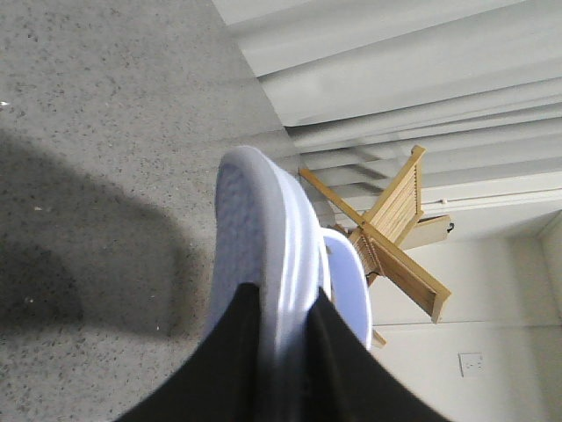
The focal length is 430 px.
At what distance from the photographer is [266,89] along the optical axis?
0.80 m

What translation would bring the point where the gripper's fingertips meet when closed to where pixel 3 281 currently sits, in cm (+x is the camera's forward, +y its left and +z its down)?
(11.2, 14.5, 1.3)

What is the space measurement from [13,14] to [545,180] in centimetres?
131.9

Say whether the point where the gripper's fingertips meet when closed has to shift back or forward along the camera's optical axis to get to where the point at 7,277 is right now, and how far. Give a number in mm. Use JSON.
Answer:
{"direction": "forward", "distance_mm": 114}

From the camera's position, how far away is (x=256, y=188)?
0.12 meters

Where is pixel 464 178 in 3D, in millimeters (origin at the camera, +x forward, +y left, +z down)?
(1199, -505, -40)

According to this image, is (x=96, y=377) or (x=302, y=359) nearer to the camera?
(x=302, y=359)

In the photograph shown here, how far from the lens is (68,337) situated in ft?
0.87

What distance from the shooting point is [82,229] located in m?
0.29

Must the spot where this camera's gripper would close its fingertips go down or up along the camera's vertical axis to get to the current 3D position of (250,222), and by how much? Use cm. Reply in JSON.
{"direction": "up", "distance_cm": 2.4}

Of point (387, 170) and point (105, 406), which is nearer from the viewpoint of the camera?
point (105, 406)

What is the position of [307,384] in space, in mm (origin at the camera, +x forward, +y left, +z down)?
(94, -6, 41)

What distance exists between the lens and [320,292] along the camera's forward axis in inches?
4.19

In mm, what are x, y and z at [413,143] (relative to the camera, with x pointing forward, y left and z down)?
(1022, -310, -117)

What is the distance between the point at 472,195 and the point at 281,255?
1.33m

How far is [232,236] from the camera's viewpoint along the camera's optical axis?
0.14 metres

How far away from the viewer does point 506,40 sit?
2.304 feet

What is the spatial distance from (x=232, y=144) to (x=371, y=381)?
53.0 cm

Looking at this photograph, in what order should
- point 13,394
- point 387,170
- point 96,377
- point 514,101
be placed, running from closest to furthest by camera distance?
point 13,394 → point 96,377 → point 514,101 → point 387,170

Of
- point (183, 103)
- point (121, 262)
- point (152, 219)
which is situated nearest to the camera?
point (121, 262)

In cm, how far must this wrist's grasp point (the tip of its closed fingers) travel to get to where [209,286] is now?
36.3

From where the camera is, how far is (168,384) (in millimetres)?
69

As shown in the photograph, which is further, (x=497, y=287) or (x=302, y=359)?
(x=497, y=287)

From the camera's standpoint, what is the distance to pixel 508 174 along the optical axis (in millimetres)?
1184

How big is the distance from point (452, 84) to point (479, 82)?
47 mm

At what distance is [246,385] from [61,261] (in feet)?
0.76

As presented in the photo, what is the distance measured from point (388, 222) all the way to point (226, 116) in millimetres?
601
